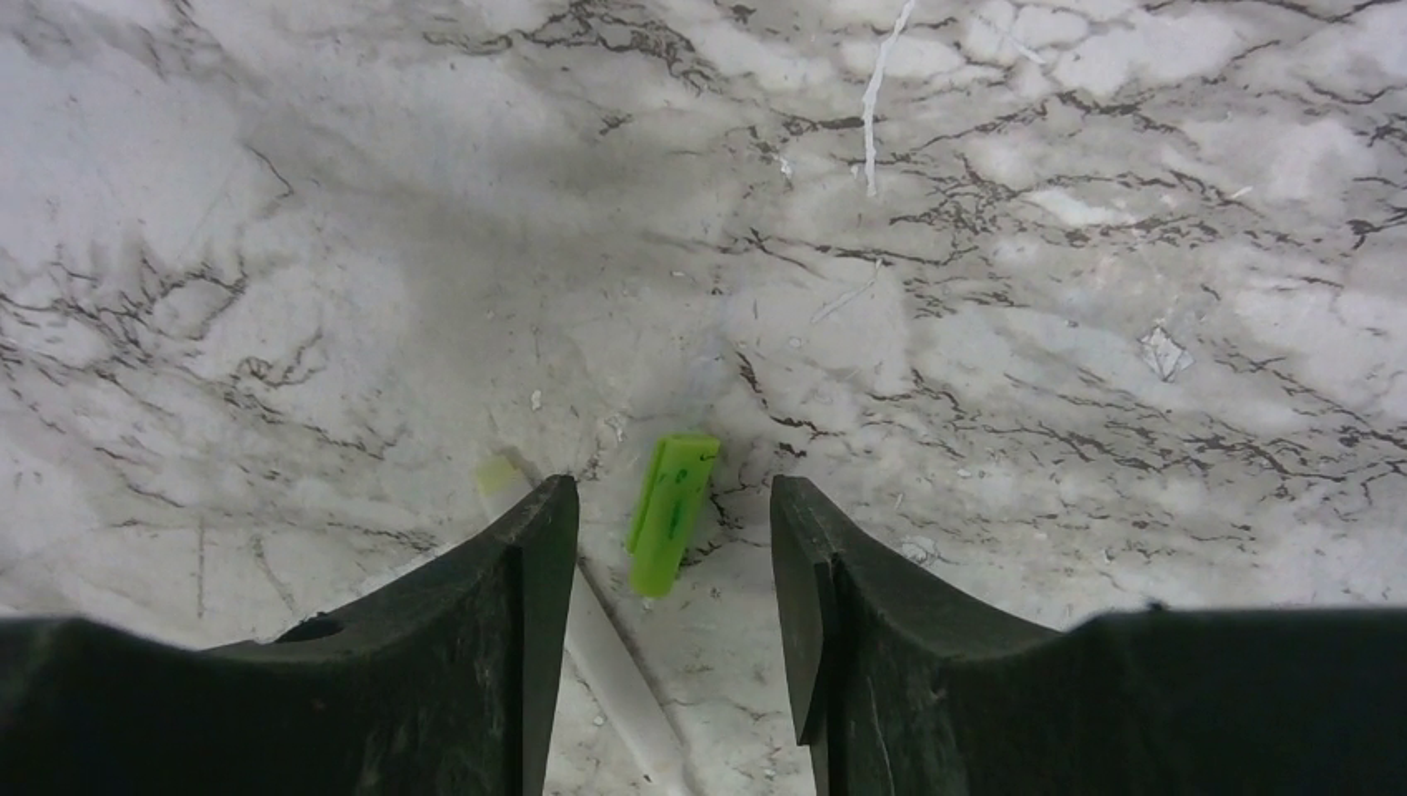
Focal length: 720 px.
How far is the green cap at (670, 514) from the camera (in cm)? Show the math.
Physical span ≈ 1.4 cm
Opposite edges: (638, 505), (694, 521)
Apparent span = √((694 - 638)² + (521 - 505)²) = 58 px
Depth = focal length · physical span / apparent span = 720 · 1.4 / 58 = 17.4 cm
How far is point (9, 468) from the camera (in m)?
0.205
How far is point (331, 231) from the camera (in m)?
0.176
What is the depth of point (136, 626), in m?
0.211
